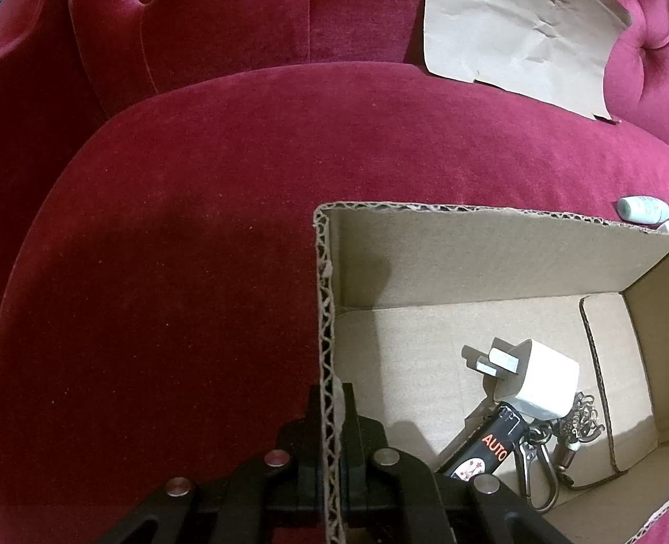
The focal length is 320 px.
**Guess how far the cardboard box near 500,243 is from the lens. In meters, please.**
0.106 m.

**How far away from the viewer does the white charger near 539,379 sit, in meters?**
0.103 m.

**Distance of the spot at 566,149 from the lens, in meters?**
0.226 m.

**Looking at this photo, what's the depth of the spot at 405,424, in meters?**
0.119 m.

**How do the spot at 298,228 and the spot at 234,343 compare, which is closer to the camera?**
The spot at 234,343.

